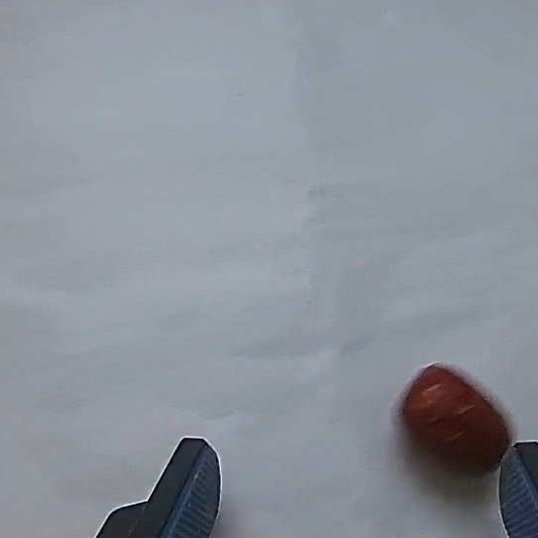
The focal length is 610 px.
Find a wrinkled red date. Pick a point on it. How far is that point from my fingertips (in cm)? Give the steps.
Where the fingertips would meet: at (356, 468), depth ≈ 13.1 cm
Wrinkled red date: at (443, 412), depth ≈ 12.8 cm
Forward = object depth - fingertip depth = 12.8 - 13.1 = -0.3 cm
Right of the fingertips ≈ 1.9 cm
Down from the fingertips ≈ -1.3 cm
Total distance = √(forward² + right² + down²) = √((-0.3)² + 1.9² + (-1.3)²) = 2.3 cm
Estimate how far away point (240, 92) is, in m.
0.17
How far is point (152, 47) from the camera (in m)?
0.17
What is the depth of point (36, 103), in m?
0.16
